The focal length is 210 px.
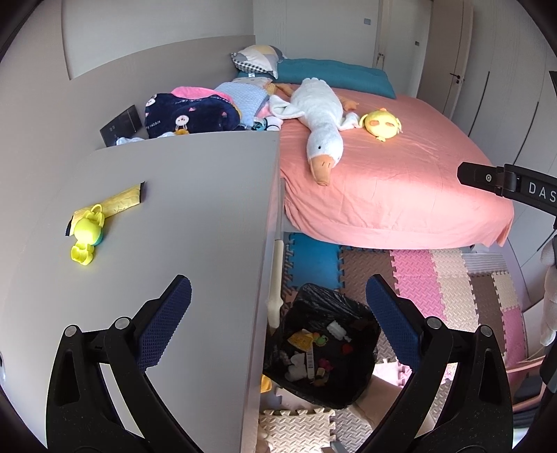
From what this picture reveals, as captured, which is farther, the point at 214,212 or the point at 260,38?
the point at 260,38

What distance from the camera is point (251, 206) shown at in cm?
24.3

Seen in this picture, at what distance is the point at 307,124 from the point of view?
914 millimetres

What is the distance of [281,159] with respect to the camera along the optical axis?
77.5cm

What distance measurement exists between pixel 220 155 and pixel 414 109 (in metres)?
1.849

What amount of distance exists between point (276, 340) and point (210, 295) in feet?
1.763

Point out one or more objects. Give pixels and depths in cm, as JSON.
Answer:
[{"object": "yellow strip", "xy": [123, 201], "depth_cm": 23.6}, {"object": "trash bin", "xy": [321, 352], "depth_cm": 72.1}, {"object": "grey cabinet", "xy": [181, 223], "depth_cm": 22.6}, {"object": "foam floor mats", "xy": [449, 278], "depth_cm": 91.2}, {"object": "pink bed", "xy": [400, 194], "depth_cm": 77.9}]

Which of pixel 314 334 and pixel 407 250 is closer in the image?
pixel 314 334

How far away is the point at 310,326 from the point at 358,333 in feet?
0.664

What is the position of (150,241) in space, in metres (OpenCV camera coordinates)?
(-0.144, 0.021, 0.208)

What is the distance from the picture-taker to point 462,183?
12.5 centimetres

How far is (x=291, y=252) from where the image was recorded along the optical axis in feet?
3.527

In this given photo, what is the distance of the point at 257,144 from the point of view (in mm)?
334

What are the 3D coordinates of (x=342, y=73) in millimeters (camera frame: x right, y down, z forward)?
(527, -1273, 1459)

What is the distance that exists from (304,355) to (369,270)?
525mm

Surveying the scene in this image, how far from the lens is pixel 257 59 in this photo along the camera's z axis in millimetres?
1361

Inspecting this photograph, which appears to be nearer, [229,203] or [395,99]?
[229,203]

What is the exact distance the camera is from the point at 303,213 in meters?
0.878
